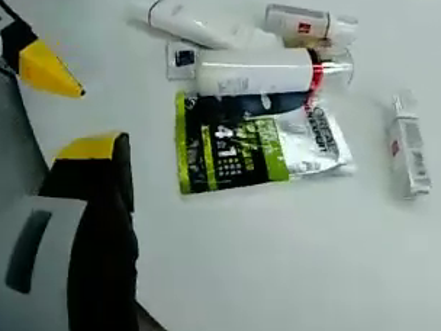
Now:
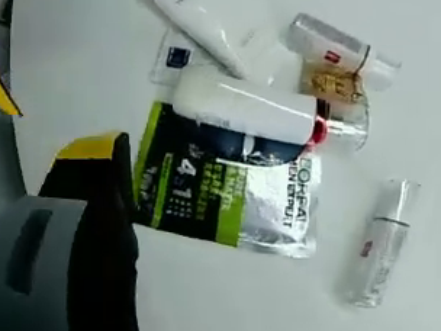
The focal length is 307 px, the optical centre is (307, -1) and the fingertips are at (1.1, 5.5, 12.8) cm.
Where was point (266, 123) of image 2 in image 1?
[276, 80]
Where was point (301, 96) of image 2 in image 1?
[294, 50]
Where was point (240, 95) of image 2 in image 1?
[247, 67]
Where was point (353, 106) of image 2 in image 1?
[335, 50]
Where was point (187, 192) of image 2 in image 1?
[232, 150]
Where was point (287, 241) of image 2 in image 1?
[329, 164]
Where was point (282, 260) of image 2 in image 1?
[332, 181]
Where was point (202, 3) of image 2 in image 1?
[191, 14]
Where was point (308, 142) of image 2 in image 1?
[310, 87]
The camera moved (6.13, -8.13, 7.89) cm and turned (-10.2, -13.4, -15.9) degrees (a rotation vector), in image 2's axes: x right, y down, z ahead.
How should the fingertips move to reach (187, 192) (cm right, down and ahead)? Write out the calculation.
In image 1: (232, 150)
Lens distortion: too large to triangulate
Estimated depth ~ 19.8 cm
Right of the camera ~ -9.6 cm
Down from the camera ~ 15.6 cm
From the fingertips = (right, down, depth) - fingertips = (-9.6, 15.6, 19.8) - (1.1, 5.5, 12.8) = (-10.7, 10.1, 7.0) cm
Between the fingers? no
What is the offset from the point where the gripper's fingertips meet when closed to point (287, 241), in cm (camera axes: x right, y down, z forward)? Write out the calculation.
In image 1: (329, 164)
Lens distortion: too large to triangulate
Estimated depth ~ 18.9 cm
Right of the camera ~ -1.5 cm
Down from the camera ~ 19.4 cm
From the fingertips = (right, down, depth) - fingertips = (-1.5, 19.4, 18.9) - (1.1, 5.5, 12.8) = (-2.6, 13.9, 6.1) cm
Between the fingers? no
